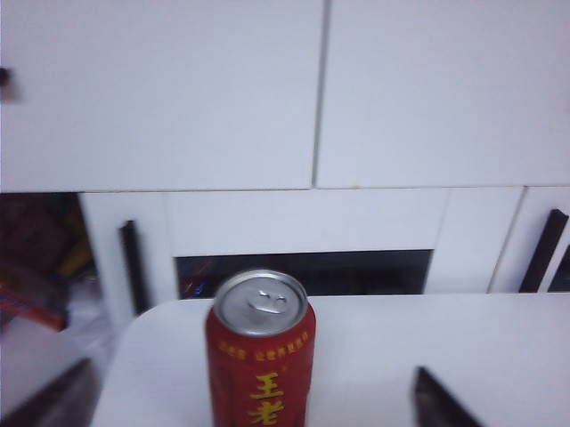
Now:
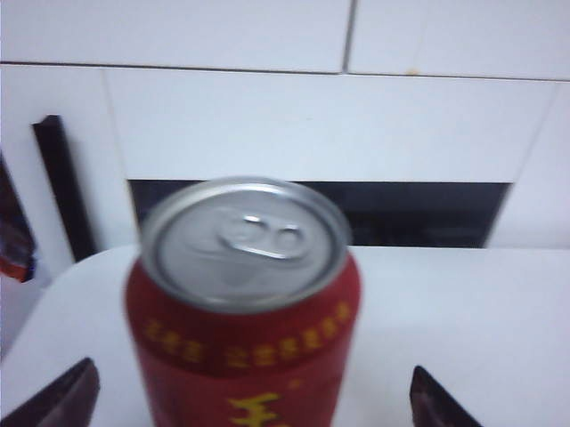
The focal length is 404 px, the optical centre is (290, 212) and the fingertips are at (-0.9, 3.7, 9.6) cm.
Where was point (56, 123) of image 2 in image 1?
[131, 224]
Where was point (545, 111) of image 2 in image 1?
[445, 205]
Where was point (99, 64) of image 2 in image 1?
[161, 190]
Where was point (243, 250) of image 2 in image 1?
[259, 309]
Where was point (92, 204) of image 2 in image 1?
[148, 273]
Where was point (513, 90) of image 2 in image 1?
[422, 194]
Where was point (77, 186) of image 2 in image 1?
[141, 262]
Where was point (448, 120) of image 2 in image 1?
[383, 213]
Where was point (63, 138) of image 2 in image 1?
[134, 233]
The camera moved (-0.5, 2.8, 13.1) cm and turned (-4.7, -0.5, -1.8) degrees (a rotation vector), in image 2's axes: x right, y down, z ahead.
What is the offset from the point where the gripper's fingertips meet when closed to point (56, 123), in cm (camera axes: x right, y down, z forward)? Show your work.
Match in image 1: (131, 224)
Lens distortion: small
With the camera's turn undone = (131, 224) rotated by (4.7, 0.5, 1.8) degrees = (135, 186)
Shift in x = 135 − 56 = 79 px
Pixels from centre = 135 − 290 = -155 px
Depth = (focal length × move right − pixels from centre × move ahead) ÷ shift = (404 × (-0.5) − (-155) × 13.1) ÷ 79 = (-202 − (-2030.5)) ÷ 79 = 1828.5 ÷ 79 = 23.1 cm
Right of the camera = (x − centre x) × depth ÷ focal length = (56 − 290) × 23.1 ÷ 404 = -13.4 cm
Down from the camera = (y − centre y) × depth ÷ focal length = (123 − 212) × 23.1 ÷ 404 = -5.1 cm
Offset = (right, down, depth) − fingertips = (-13.4, -5.1, 23.1) − (-0.9, 3.7, 9.6) = (-12.5, -8.8, 13.5) cm
Between the fingers? no
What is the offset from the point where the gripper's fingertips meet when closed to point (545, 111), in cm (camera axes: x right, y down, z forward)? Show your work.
Match in image 1: (445, 205)
Lens distortion: small
With the camera's turn undone = (445, 205) rotated by (4.7, 0.5, 1.8) degrees = (450, 177)
Shift in x = 450 − 545 = -95 px
Pixels from centre = 450 − 290 = 160 px
Depth = (focal length × move right − pixels from centre × move ahead) ÷ shift = (404 × (-0.5) − 160 × 13.1) ÷ (-95) = (-202 − 2096) ÷ (-95) = -2298 ÷ (-95) = 24.2 cm
Right of the camera = (x − centre x) × depth ÷ focal length = (545 − 290) × 24.2 ÷ 404 = 15.3 cm
Down from the camera = (y − centre y) × depth ÷ focal length = (111 − 212) × 24.2 ÷ 404 = -6.0 cm
Offset = (right, down, depth) − fingertips = (15.3, -6.0, 24.2) − (-0.9, 3.7, 9.6) = (16.2, -9.7, 14.6) cm
Between the fingers? no
